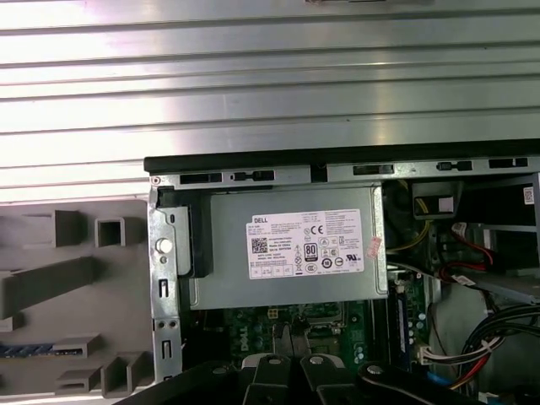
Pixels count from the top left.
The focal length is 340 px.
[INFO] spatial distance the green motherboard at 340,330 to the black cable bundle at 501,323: 0.15 meters
